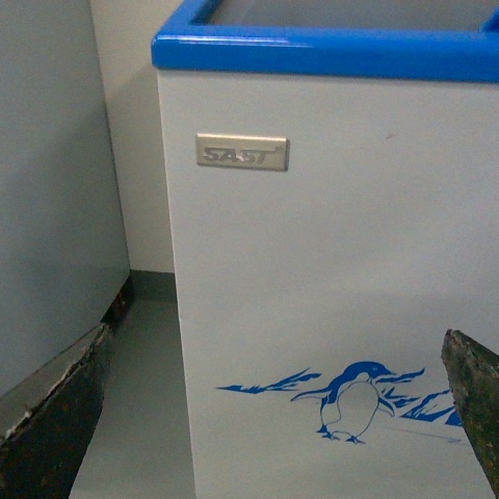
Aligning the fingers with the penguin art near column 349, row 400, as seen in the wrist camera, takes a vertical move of 275 millimeters down.
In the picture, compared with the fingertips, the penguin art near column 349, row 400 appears lower.
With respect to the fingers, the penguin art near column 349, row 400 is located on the right.
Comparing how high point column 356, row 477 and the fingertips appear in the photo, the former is lower.
